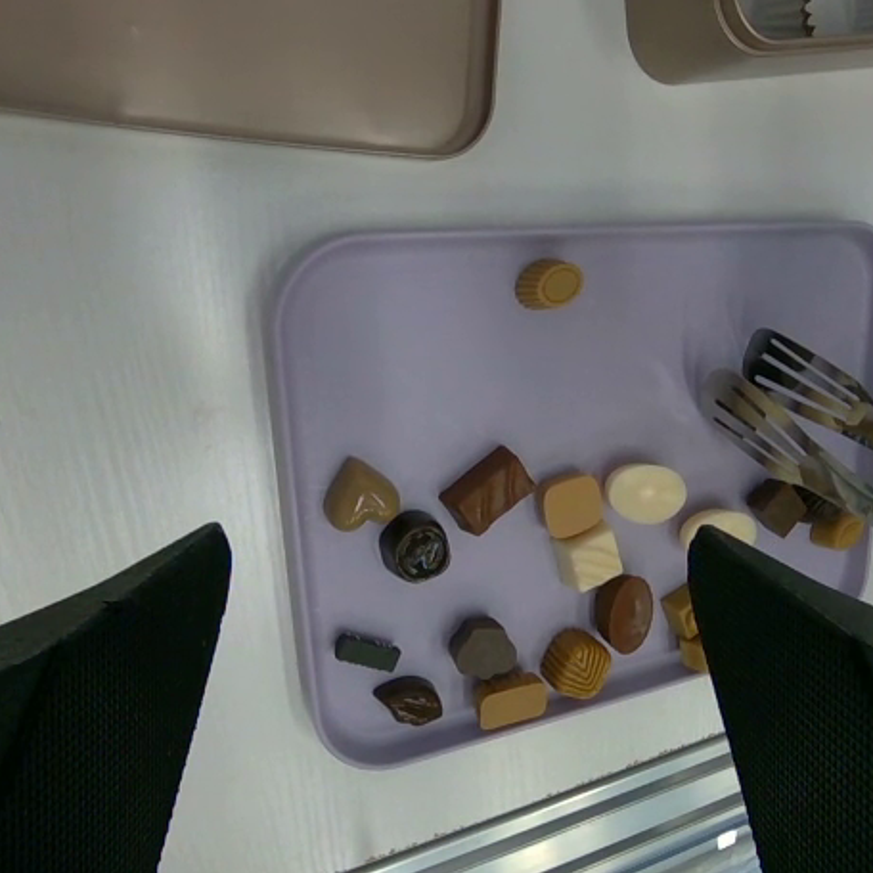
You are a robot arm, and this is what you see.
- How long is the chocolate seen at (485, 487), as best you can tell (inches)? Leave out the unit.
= 1.4
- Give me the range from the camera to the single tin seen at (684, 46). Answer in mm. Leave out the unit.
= 280
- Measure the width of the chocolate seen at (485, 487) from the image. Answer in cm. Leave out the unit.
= 2.3
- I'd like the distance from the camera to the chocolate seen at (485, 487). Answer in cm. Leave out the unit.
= 30.4
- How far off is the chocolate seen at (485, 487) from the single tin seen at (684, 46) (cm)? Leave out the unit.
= 18.4
